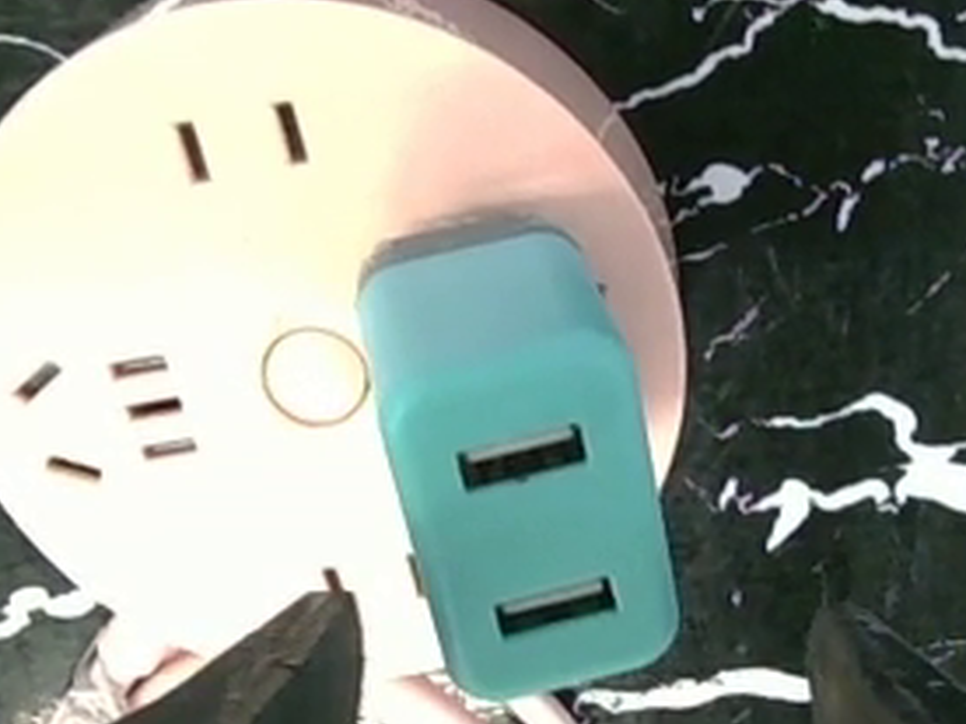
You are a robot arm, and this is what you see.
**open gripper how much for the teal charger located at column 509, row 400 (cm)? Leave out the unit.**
2.6

